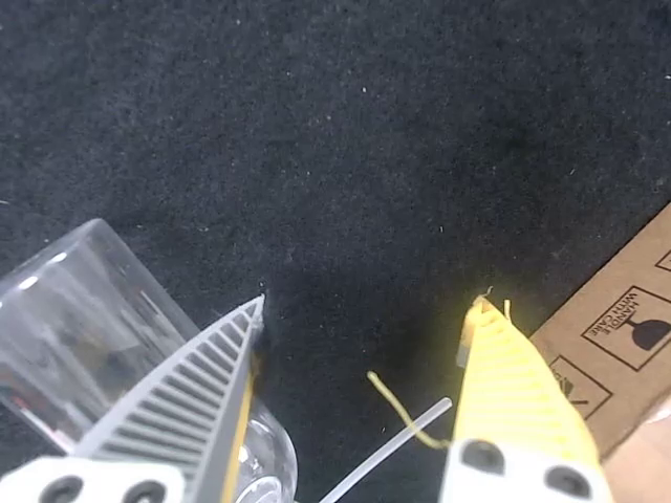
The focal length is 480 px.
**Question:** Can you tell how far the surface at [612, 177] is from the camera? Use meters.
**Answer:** 0.152 m

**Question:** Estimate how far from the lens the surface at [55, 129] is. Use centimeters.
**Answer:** 12.4 cm

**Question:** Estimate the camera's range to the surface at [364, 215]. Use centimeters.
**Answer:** 14.3 cm

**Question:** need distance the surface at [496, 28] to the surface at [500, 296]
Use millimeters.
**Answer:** 81 mm

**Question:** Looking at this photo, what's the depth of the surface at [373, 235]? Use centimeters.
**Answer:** 14.5 cm

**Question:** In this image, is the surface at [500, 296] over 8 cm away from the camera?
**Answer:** yep

